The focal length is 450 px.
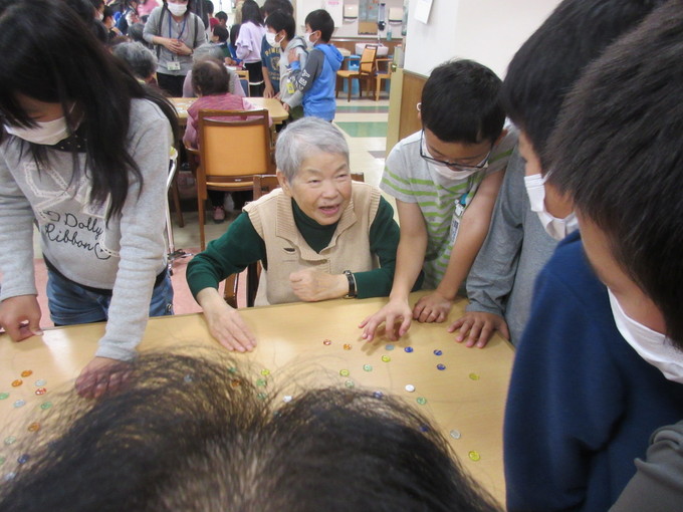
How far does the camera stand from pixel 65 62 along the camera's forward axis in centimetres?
83

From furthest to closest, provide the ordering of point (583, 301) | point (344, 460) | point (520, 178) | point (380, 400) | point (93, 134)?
1. point (520, 178)
2. point (93, 134)
3. point (583, 301)
4. point (380, 400)
5. point (344, 460)

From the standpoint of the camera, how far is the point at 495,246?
47.5 inches

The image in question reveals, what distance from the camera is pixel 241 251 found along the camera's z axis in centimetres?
144

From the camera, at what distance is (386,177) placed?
138cm

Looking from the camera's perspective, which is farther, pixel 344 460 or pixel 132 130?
pixel 132 130

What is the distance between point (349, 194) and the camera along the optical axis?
1.38 meters

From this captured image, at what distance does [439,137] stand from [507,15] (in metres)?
2.91

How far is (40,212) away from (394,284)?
93 centimetres

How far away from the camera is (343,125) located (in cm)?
768

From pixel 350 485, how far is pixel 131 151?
3.02 feet

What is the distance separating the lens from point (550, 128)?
80 centimetres

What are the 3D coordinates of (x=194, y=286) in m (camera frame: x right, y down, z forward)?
(-0.42, 0.09, 1.29)

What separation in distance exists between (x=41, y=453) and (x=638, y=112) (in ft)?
1.68

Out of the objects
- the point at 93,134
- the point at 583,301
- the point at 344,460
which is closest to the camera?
the point at 344,460

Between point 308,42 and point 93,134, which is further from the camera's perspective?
point 308,42

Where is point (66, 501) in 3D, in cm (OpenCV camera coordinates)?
(-18, 16, 30)

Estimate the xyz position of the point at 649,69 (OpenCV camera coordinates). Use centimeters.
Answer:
(23, -14, 34)

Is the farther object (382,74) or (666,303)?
(382,74)

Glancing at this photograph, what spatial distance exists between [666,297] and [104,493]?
17.2 inches

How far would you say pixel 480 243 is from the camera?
1289 millimetres

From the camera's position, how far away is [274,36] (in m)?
4.97

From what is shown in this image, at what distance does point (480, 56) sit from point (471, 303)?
2902 mm
